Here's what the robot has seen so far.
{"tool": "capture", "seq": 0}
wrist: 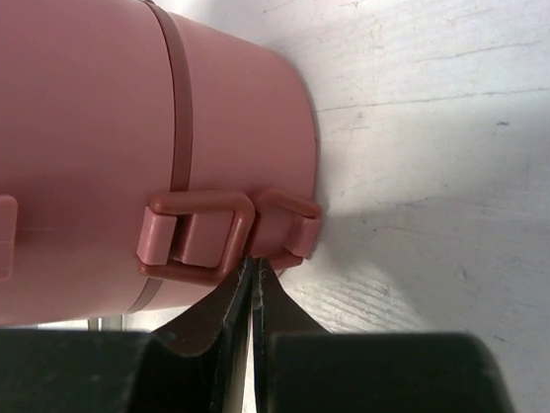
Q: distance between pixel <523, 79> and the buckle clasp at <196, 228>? Around 0.111 m
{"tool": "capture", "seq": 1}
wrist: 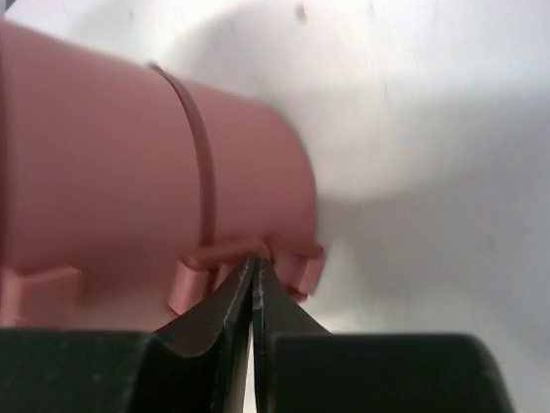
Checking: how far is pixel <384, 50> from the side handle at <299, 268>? Around 0.105 m
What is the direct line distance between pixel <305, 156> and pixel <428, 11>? Around 0.082 m
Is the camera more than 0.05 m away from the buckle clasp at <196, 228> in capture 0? Yes
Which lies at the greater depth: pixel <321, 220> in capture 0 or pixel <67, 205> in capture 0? Pixel <321, 220> in capture 0
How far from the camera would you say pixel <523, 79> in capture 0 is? Around 0.116 m
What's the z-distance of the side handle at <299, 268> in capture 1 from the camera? Around 0.180 m
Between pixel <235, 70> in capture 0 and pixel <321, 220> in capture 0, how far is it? Around 0.073 m
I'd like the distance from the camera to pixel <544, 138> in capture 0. Around 0.110 m
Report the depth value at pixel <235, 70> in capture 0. Around 0.153 m
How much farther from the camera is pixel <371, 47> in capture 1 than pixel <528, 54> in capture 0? 0.065 m
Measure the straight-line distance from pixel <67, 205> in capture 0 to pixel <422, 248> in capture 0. Around 0.115 m
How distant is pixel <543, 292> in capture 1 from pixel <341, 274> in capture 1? Around 0.080 m
